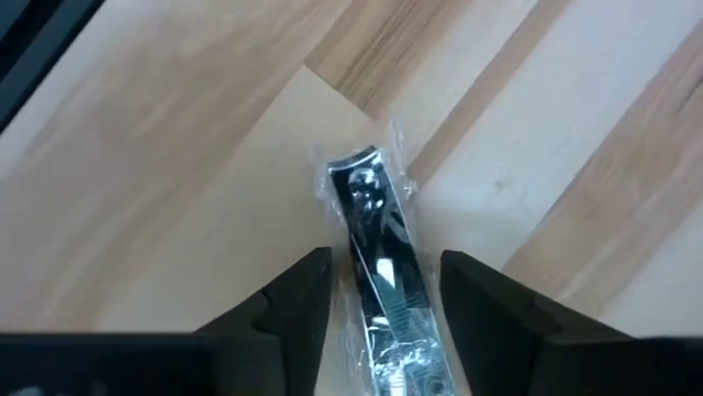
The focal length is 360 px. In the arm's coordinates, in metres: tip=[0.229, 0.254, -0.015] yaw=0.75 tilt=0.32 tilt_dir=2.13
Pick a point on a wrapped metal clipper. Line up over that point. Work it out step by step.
Wrapped metal clipper: at (377, 264)
Where the gripper would land: (386, 260)
Offset right in the picture ~ -0.004 m
Offset up in the picture ~ 0.000 m
Picture right, in the arm's axes = (cos(yaw), sin(yaw)) = (cos(0.75), sin(0.75)) = (0.732, 0.682)
Picture up, in the arm's axes = (-sin(yaw), cos(yaw)) = (-0.682, 0.732)
Move = offset right * picture right + offset up * picture up = -0.004 * (0.732, 0.682) + 0.000 * (-0.682, 0.732) = (-0.003, -0.003) m
New position = tip + move = (0.229, 0.254) + (-0.003, -0.003) = (0.226, 0.251) m
Length of the move = sqrt((-0.003)**2 + (-0.003)**2) = 0.004 m
Lined up to begin with (within 0.02 m)? 0.004 < 0.02, so yes
